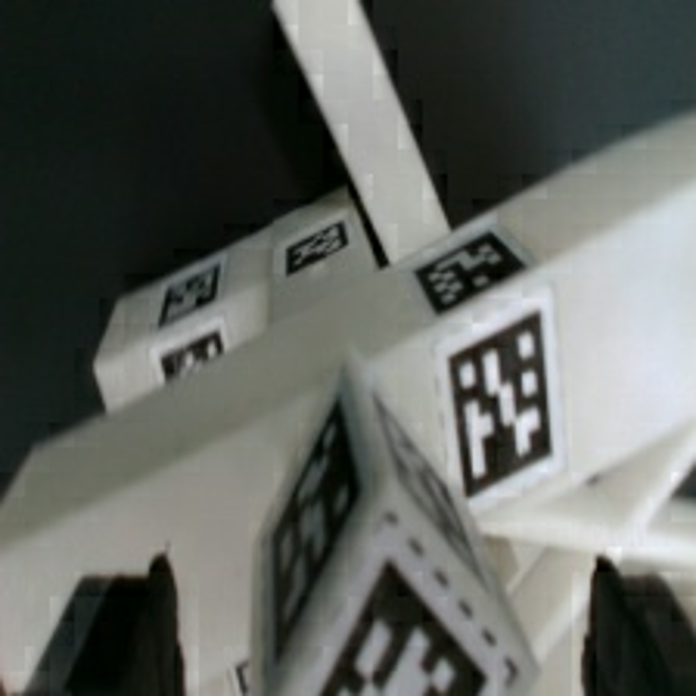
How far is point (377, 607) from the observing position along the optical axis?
70 mm

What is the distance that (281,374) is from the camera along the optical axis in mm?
109

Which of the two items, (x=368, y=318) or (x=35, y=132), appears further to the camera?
(x=35, y=132)

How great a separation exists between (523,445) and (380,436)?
49 millimetres

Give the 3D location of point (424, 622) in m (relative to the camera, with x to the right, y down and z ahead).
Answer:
(0.010, 0.023, 0.072)

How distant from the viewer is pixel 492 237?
122 millimetres

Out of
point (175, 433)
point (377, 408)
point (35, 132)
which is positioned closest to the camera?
point (377, 408)

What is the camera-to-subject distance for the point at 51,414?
19.5 centimetres

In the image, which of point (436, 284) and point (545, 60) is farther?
point (545, 60)

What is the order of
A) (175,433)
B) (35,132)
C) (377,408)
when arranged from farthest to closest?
(35,132) > (175,433) > (377,408)

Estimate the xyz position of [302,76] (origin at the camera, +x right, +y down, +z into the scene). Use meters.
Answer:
(-0.019, -0.056, 0.183)

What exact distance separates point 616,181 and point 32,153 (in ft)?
0.617

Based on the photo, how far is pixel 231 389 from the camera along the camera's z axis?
0.111m

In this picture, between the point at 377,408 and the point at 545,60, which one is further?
the point at 545,60

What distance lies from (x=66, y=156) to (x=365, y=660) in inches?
6.41

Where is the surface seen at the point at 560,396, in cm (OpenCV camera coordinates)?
(4.7, 0.7, 11.1)

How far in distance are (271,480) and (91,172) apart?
4.76 inches

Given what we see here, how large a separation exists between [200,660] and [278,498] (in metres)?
0.033

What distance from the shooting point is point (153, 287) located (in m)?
0.187

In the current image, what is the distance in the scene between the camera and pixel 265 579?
3.46 inches

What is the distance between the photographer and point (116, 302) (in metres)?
0.190

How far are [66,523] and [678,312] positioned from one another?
13.4cm

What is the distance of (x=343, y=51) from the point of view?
15.5 cm
